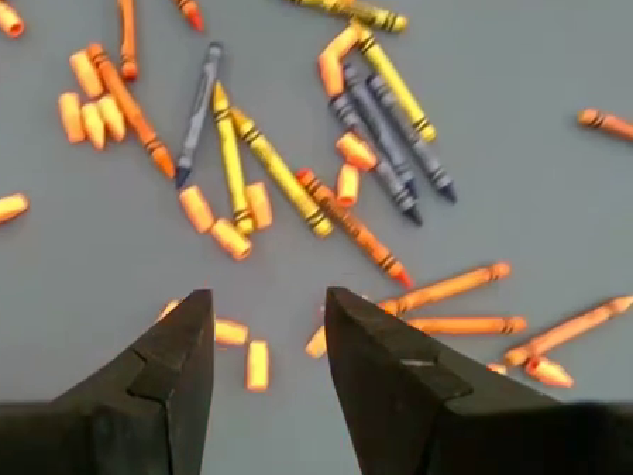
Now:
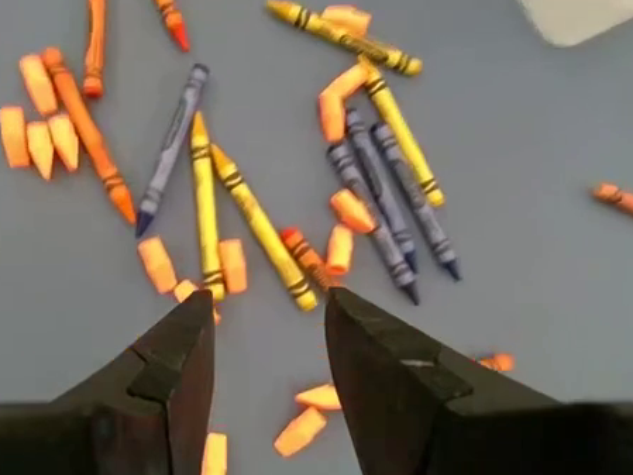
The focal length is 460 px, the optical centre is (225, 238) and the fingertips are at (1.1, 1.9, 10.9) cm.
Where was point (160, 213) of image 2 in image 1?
[194, 167]
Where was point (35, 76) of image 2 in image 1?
[84, 67]
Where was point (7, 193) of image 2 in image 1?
[71, 163]
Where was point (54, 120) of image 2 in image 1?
[102, 100]
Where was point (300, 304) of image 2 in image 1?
[317, 231]
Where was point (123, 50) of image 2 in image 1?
[150, 37]
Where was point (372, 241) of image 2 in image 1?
[375, 175]
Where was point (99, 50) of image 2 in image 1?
[131, 40]
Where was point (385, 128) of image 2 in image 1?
[378, 79]
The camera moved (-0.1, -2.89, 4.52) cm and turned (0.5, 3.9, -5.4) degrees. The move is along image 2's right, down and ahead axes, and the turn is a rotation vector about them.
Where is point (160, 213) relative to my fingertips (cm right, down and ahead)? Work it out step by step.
Same point in image 1: (194, 167)
Lens distortion: small
Corrected for the turn = (194, 167) rotated by (-0.5, -3.9, 5.4) degrees = (169, 167)
Shift in y = 167 - 213 = -46 px
Pixels from centre = 167 - 238 = -71 px
Depth = (focal length * move down - pixels from centre * move ahead) / shift = (460 * (-2.89) - (-71) * 4.52) / (-46) = (-1329.4 - (-320.92)) / (-46) = -1008.48 / (-46) = 21.9 cm
Right of the camera = (x - centre x) * depth / focal length = (160 - 225) * 21.9 / 460 = -3.1 cm
Down from the camera = (y - centre y) * depth / focal length = (213 - 238) * 21.9 / 460 = -1.2 cm
From the fingertips = (right, down, depth) - fingertips = (-3.1, -1.2, 21.9) - (1.1, 1.9, 10.9) = (-4.2, -3.1, 11.0) cm
If I closed now, would that point be between the fingertips? no
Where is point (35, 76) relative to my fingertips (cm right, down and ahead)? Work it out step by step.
Same point in image 1: (84, 67)
Lens distortion: small
Corrected for the turn = (84, 67) rotated by (-0.5, -3.9, 5.4) degrees = (67, 54)
Shift in x = 67 - 35 = 32 px
Pixels from centre = 67 - 225 = -158 px
Depth = (focal length * move right - pixels from centre * move ahead) / shift = (460 * (-0.1) - (-158) * 4.52) / 32 = (-46 - (-714.16)) / 32 = 668.16 / 32 = 20.9 cm
Right of the camera = (x - centre x) * depth / focal length = (35 - 225) * 20.9 / 460 = -8.6 cm
Down from the camera = (y - centre y) * depth / focal length = (76 - 238) * 20.9 / 460 = -7.4 cm
From the fingertips = (right, down, depth) - fingertips = (-8.6, -7.4, 20.9) - (1.1, 1.9, 10.9) = (-9.7, -9.3, 10.0) cm
If I closed now, would that point be between the fingertips? no
